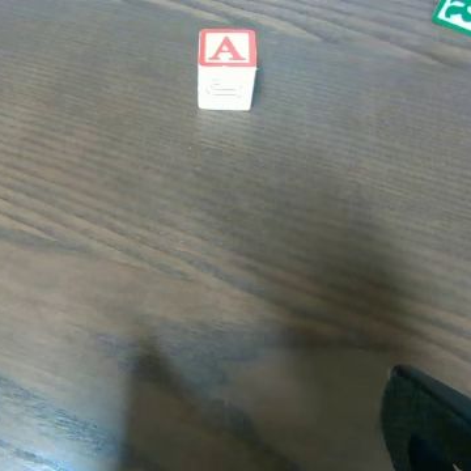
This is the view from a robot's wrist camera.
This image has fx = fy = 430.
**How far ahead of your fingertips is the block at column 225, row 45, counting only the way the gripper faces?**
17.3 cm

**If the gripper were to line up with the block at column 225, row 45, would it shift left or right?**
right

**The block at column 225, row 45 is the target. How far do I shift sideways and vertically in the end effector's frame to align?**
2.3 cm right, then 6.4 cm up

